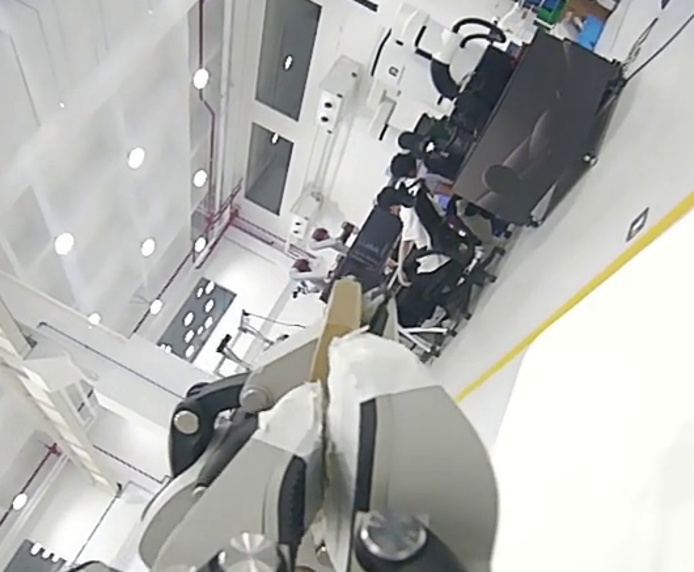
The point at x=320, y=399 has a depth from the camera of 149 millimeters.
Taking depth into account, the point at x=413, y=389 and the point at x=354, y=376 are 16 millimeters apart.
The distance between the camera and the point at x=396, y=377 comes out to 136 millimeters.
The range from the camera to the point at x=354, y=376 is 141 millimeters.
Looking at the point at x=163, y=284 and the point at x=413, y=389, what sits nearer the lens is the point at x=413, y=389.
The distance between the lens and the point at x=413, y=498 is 111 millimeters.
